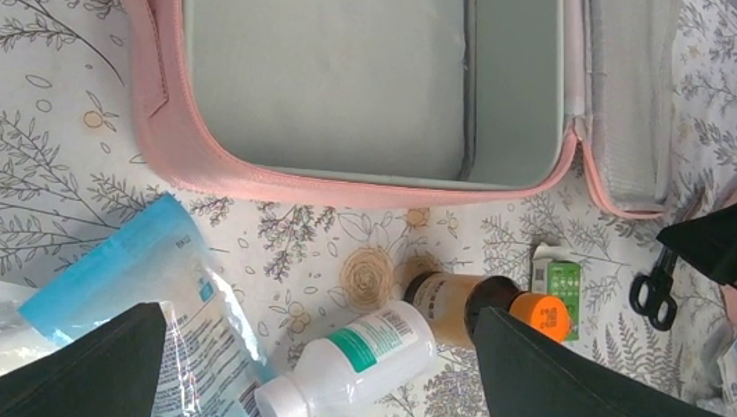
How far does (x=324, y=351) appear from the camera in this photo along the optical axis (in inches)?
12.27

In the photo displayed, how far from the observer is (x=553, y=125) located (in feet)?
1.135

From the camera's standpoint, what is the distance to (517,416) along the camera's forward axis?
4.57 inches

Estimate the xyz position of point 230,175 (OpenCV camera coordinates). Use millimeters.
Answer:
(-57, -13, 241)

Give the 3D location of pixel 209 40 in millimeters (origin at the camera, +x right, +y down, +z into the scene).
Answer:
(-84, -88, 312)

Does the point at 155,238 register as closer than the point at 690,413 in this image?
No

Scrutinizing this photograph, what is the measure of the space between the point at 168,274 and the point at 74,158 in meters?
0.072

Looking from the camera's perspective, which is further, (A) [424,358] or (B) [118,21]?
(A) [424,358]

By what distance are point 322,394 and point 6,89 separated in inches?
8.26

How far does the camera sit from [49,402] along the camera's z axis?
3.29 inches

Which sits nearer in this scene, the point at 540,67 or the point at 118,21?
the point at 118,21

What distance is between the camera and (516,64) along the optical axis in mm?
373

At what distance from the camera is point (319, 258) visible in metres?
0.347

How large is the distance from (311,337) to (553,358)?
250 mm

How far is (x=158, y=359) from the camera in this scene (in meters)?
0.141

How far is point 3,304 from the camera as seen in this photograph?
24.7cm

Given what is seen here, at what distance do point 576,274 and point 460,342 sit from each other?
0.145 meters

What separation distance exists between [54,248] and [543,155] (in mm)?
264

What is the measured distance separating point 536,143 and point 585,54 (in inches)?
2.24

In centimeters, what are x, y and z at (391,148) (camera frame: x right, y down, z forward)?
(1.3, -3.6, 37.2)

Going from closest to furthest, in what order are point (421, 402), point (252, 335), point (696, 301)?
1. point (252, 335)
2. point (421, 402)
3. point (696, 301)

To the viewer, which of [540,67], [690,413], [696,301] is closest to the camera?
[690,413]

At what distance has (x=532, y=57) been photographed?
36.2 cm
